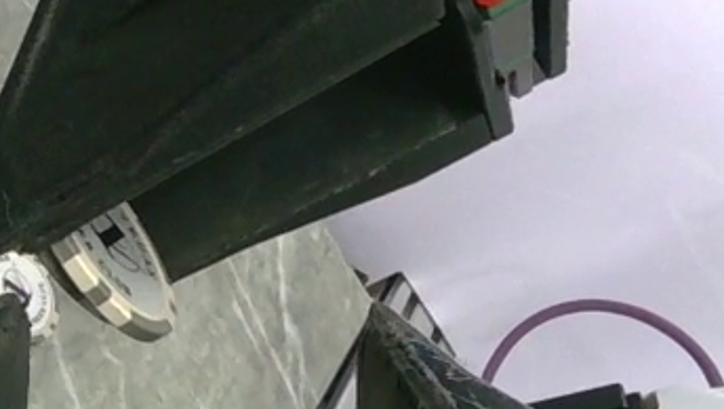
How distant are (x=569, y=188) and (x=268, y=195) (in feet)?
1.43

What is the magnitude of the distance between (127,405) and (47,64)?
23.0 centimetres

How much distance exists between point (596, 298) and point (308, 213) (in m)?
0.46

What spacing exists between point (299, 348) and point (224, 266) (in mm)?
62

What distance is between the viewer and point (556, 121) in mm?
570

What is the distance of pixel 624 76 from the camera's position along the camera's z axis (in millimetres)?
552

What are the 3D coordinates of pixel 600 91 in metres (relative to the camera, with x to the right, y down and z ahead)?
(0.137, -0.066, 0.557)

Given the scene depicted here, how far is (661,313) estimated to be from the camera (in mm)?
593

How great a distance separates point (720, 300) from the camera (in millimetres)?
581

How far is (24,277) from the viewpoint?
31.4 centimetres

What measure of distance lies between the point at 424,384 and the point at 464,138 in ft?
0.25

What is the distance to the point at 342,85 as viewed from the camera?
0.556ft

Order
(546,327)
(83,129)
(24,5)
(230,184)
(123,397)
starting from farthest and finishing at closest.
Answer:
(546,327) → (24,5) → (123,397) → (230,184) → (83,129)

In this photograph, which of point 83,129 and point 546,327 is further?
point 546,327

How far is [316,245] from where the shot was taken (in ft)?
1.79

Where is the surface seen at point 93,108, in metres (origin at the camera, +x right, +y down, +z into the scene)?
(-0.040, -0.014, 0.131)

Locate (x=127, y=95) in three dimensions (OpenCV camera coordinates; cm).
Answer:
(-3.5, -1.6, 13.0)

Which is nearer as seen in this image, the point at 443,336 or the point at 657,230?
the point at 657,230

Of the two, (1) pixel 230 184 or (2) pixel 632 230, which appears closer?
(1) pixel 230 184

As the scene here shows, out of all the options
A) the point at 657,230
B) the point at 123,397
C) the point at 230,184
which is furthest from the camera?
the point at 657,230

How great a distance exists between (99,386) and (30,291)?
4.4 centimetres

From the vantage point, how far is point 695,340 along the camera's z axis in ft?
1.95

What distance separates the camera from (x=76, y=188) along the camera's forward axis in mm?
130
